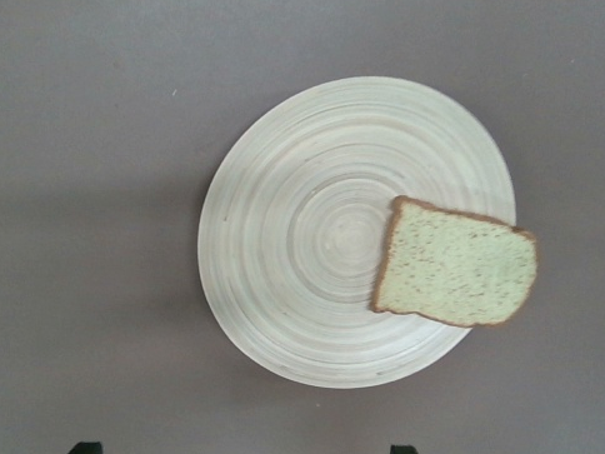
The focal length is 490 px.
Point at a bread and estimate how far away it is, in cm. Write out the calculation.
Position in the image: (459, 269)
Edges: (386, 253), (531, 285)
Apparent size = sqrt((531 - 386)**2 + (285 - 253)**2) = 148 px
Actual size ~ 13.9 cm
Distance from the camera = focal length * actual size / apparent size = 490 * 13.9 / 148 = 46.0 cm
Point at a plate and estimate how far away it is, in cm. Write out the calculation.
Position in the image: (301, 194)
Edges: (288, 378), (414, 82)
Apparent size = sqrt((414 - 288)**2 + (378 - 82)**2) = 322 px
Actual size ~ 29.5 cm
Distance from the camera = focal length * actual size / apparent size = 490 * 29.5 / 322 = 44.9 cm
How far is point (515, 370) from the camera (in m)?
0.576
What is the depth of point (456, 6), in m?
0.418
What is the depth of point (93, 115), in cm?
41.0
